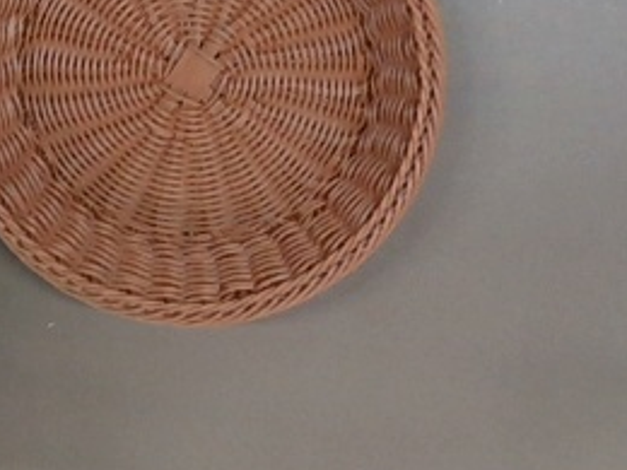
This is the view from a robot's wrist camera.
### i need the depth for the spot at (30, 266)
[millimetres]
547 millimetres.

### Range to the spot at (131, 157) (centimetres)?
57.4 centimetres.

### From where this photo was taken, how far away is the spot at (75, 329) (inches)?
24.2 inches.

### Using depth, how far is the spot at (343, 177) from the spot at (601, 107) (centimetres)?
17.3 centimetres.

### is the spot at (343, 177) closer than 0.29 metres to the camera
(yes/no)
No.

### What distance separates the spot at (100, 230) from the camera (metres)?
0.575 metres.

